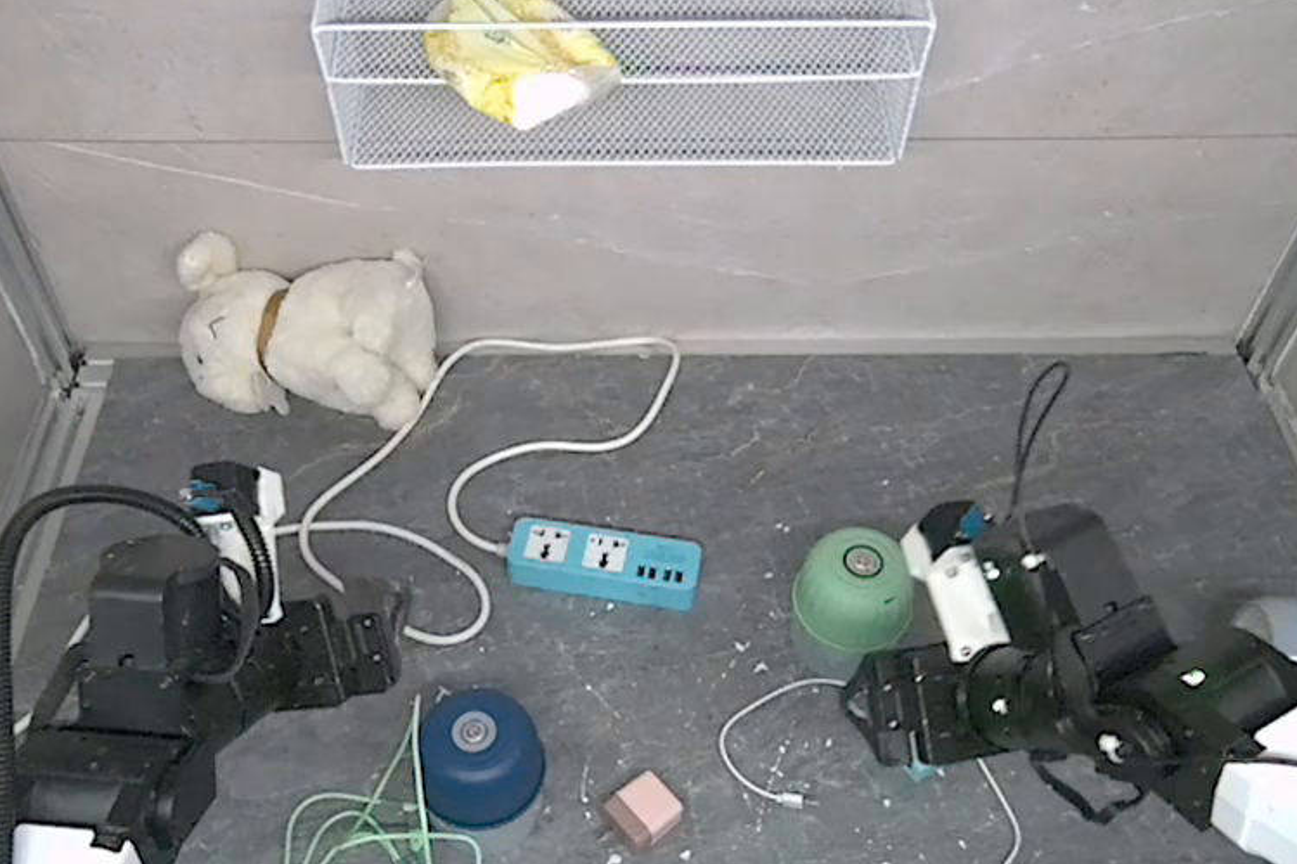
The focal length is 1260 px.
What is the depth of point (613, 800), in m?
0.91
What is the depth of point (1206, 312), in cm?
125.3
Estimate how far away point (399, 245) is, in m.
1.18
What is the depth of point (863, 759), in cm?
96.2
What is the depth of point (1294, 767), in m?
0.51
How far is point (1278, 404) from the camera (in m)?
1.27
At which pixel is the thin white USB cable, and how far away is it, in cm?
(991, 778), 94.6 cm
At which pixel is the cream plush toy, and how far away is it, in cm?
(371, 354), 110.7 cm
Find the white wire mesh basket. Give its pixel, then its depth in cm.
(726, 33), 92.8 cm
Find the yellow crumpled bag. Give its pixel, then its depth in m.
(515, 49), 0.865 m
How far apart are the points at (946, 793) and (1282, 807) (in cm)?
43.3
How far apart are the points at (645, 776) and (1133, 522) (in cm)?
50.5
